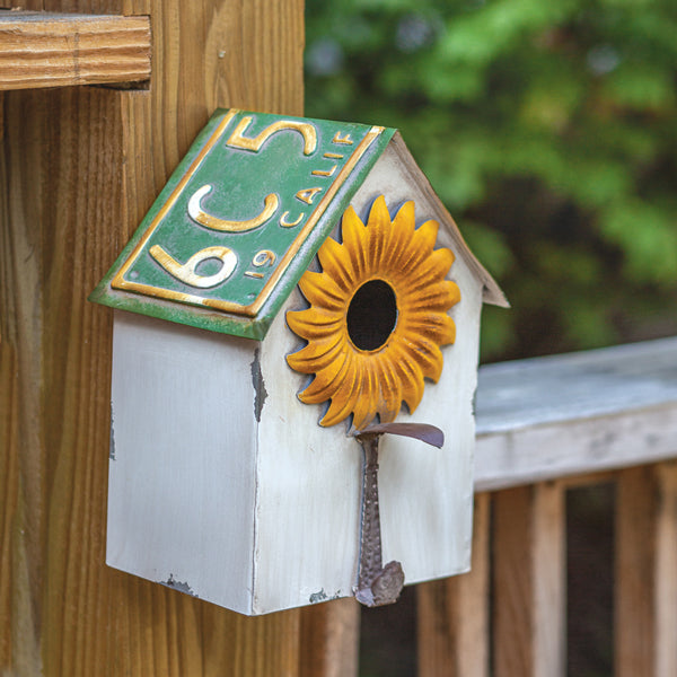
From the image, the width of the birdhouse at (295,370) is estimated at 18.5cm.
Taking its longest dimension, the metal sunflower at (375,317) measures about 12.0cm.
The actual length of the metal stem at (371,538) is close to 9.0cm.
